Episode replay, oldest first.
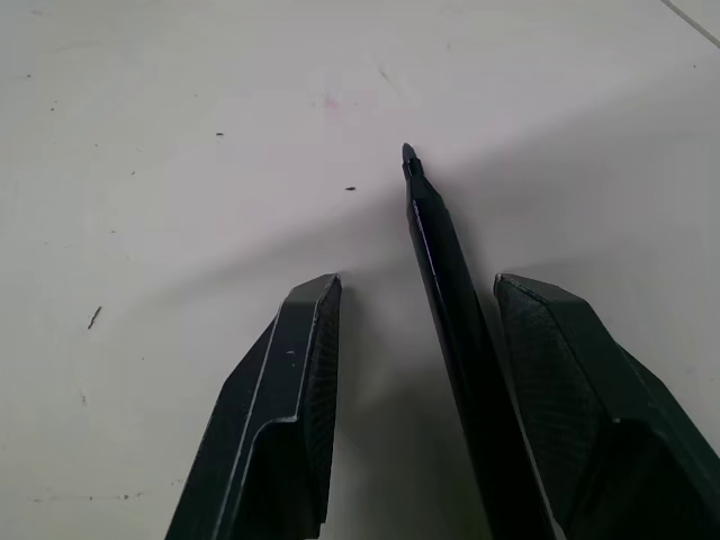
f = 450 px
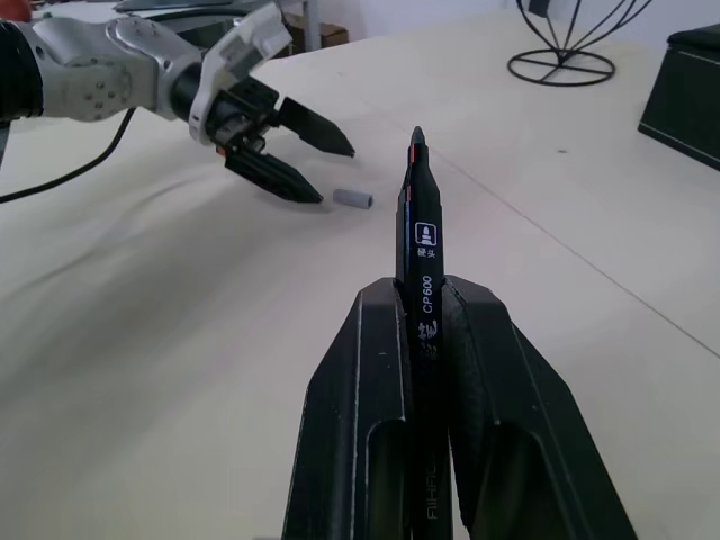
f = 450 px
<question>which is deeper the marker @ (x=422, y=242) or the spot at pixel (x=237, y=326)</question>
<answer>spot at pixel (x=237, y=326)</answer>
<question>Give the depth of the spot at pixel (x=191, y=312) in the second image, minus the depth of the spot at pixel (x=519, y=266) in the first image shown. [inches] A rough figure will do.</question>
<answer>7</answer>
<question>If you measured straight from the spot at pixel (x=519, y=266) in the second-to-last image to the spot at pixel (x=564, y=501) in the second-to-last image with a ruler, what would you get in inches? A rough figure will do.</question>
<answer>2</answer>
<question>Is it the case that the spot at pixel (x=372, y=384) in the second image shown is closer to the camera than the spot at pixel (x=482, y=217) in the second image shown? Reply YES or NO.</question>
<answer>YES</answer>
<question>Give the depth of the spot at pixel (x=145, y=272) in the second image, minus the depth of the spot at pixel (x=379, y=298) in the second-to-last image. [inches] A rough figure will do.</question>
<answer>8</answer>
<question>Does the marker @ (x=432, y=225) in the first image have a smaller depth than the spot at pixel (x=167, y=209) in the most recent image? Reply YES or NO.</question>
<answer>YES</answer>
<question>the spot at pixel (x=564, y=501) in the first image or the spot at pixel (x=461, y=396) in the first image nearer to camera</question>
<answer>spot at pixel (x=564, y=501) in the first image</answer>
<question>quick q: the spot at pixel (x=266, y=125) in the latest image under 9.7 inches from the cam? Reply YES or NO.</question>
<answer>NO</answer>
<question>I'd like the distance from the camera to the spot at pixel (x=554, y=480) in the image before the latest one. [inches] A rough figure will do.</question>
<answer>3</answer>
